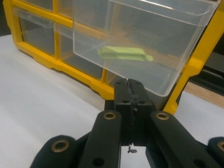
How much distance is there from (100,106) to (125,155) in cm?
9.8

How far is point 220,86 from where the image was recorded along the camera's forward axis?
1.697 metres

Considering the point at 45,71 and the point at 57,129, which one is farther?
the point at 45,71

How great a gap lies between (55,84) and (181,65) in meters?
0.249

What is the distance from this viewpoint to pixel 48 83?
30.4 centimetres

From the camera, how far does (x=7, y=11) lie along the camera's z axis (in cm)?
33.1

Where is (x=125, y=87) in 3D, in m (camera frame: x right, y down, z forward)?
(0.010, 0.002, 0.109)

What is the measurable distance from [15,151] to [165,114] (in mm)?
200

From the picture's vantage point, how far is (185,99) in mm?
346

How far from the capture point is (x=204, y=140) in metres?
0.260

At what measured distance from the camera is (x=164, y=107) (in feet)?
0.779

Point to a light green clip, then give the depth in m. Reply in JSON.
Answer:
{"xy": [125, 53], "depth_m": 0.141}

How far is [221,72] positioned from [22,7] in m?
1.907

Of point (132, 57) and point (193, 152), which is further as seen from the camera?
point (132, 57)

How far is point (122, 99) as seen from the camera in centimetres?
8.6

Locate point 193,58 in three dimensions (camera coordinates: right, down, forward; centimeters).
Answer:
(10.2, -3.2, 19.0)

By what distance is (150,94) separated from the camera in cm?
25.3

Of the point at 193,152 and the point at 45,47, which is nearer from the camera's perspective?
the point at 193,152
